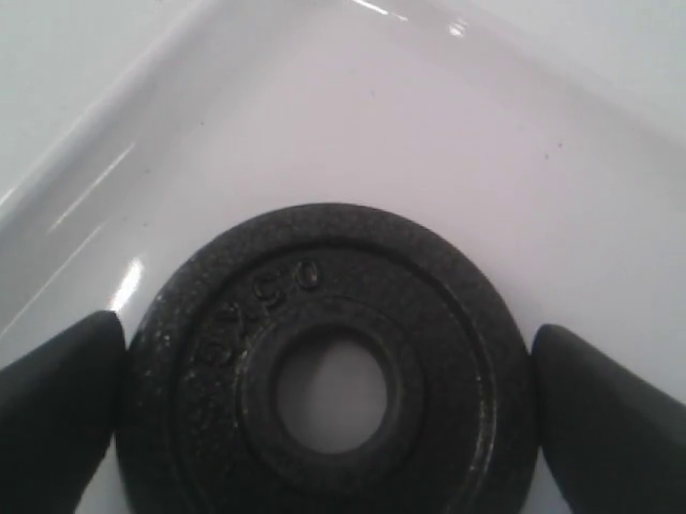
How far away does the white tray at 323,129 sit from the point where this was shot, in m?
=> Approximately 0.152 meters.
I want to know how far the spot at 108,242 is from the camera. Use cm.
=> 14.0 centimeters or so.
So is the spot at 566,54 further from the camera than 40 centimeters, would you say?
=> no
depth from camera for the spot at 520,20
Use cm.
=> Around 17.2 centimeters.
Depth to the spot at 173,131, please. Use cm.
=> Roughly 15.2 centimeters.
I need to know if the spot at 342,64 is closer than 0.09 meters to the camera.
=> no
